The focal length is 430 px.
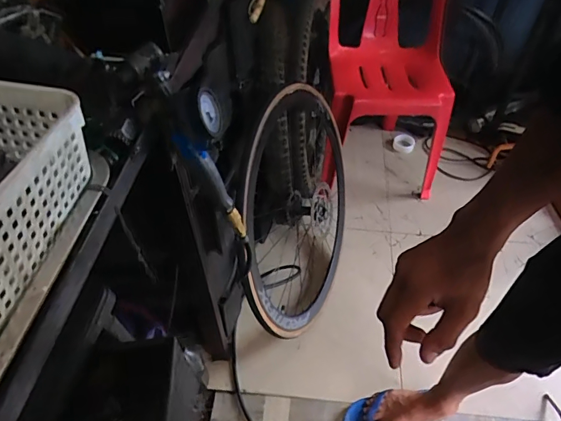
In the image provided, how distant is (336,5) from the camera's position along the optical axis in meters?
1.42

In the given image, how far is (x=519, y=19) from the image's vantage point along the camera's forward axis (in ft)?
5.39

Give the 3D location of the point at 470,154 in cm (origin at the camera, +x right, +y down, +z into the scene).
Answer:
(76.3, -22.3, 169.8)

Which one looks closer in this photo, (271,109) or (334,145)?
(271,109)

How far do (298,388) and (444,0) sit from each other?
1.33 meters

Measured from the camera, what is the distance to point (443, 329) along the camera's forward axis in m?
0.40

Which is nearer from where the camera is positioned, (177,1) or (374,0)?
(177,1)

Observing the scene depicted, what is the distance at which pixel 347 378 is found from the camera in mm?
1144

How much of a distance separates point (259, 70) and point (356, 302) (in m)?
0.69

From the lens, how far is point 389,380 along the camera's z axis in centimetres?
112.2

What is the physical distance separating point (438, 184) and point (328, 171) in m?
0.45

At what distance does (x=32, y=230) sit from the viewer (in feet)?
0.92

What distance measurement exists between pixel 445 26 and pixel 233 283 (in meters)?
1.15

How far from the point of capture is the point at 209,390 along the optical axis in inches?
45.43

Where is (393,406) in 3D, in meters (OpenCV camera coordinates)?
(0.285, 0.491, 1.070)

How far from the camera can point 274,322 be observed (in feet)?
3.34

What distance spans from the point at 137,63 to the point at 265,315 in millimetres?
682

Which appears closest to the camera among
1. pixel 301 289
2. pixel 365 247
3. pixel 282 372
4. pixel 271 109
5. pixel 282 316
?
pixel 271 109

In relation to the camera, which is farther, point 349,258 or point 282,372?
point 349,258

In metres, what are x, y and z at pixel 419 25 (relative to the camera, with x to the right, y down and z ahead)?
(0.483, -0.639, 1.474)

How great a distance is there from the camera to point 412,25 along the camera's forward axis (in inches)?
58.17

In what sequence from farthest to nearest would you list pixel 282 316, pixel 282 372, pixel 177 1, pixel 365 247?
pixel 365 247 > pixel 282 372 > pixel 282 316 > pixel 177 1

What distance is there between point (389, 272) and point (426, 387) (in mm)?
367
